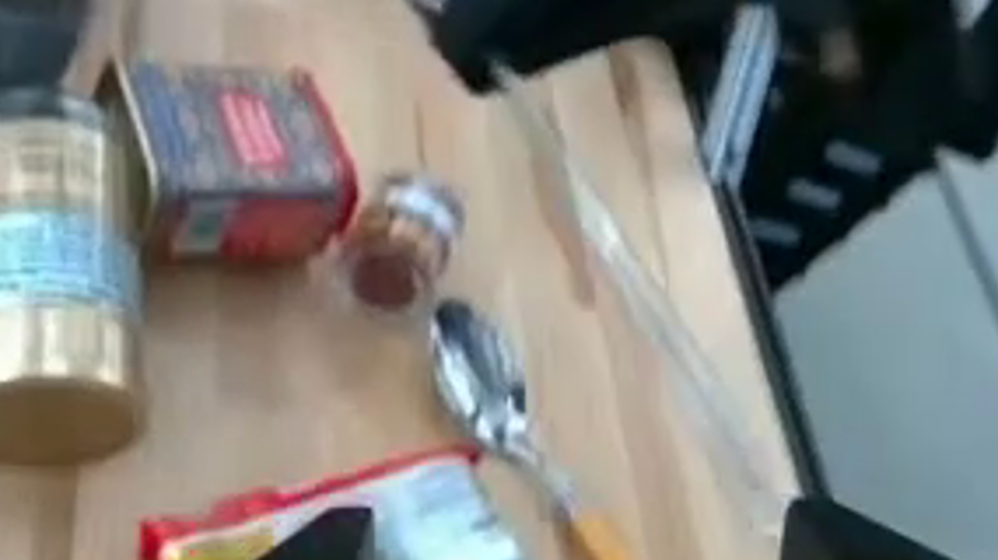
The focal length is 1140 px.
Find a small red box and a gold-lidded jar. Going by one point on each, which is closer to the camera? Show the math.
Small red box: at (236, 155), depth ≈ 40.2 cm
Gold-lidded jar: at (33, 267), depth ≈ 32.4 cm
Comparison: 32.4 < 40.2
Closer to the camera: gold-lidded jar
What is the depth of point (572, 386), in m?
0.488
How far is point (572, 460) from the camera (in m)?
0.464
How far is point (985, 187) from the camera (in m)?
2.814
